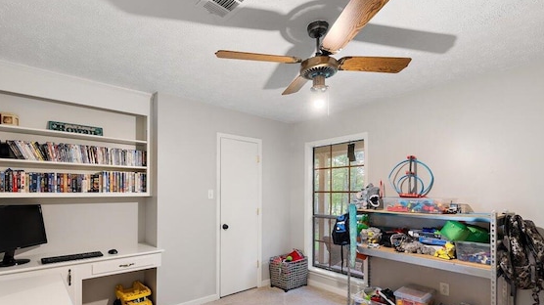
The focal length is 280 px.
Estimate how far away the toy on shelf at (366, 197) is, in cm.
317.4
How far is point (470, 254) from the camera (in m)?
2.314
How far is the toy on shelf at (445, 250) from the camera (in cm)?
243.6
